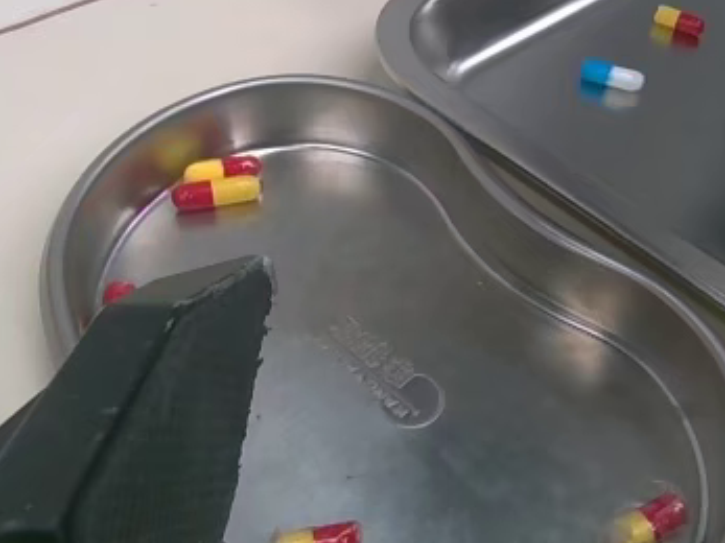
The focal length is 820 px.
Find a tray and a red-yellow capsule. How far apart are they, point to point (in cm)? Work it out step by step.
Tray: pixel (477, 385), depth: about 19.3 cm
Red-yellow capsule: pixel (232, 191), depth: about 22.5 cm
Difference across the image: about 8.2 cm
Depth difference = 22.5 - 19.3 = 3.2 cm
Straight-line distance = sqrt(difference across the image^2 + depth difference^2) = sqrt(8.2^2 + 3.2^2) = 8.8 cm
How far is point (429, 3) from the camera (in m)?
0.275
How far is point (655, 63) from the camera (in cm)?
30.1
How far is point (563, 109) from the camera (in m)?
0.275
